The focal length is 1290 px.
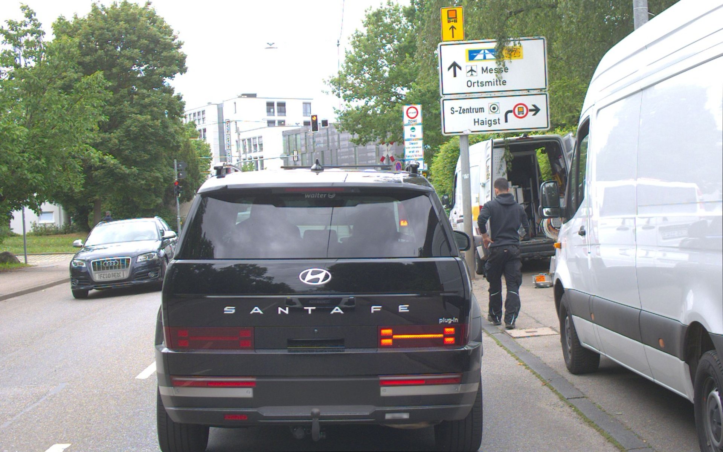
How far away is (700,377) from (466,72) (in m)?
17.5

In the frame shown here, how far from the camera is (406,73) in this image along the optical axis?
64.7 m

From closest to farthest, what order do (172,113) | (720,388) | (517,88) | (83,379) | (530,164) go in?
(720,388) → (83,379) → (517,88) → (530,164) → (172,113)

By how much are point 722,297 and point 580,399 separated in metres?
3.61

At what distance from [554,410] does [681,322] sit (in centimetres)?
248

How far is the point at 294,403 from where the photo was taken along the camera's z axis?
6816 millimetres

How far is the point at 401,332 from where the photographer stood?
6.70 meters

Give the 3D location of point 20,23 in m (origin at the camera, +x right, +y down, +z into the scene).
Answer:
(-9.48, -5.52, 36.19)

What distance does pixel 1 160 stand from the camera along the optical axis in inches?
1335

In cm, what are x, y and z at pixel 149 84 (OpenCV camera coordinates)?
(-975, -632, 5998)

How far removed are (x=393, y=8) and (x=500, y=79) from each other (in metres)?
40.1

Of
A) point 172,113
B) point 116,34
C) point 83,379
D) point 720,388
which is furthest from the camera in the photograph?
point 172,113

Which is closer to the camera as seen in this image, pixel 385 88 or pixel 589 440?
pixel 589 440

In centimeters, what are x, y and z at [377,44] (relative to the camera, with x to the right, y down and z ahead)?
(91, -856, 6277)

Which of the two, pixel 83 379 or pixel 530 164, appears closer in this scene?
pixel 83 379

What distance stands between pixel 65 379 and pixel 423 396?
5558 millimetres

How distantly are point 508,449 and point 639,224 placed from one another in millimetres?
1623

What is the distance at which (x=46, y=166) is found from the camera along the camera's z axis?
3603 cm

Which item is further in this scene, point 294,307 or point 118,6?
point 118,6

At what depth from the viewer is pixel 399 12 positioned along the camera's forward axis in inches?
2525

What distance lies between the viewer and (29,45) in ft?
120

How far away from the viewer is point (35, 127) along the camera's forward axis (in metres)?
33.7

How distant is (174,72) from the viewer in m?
60.0
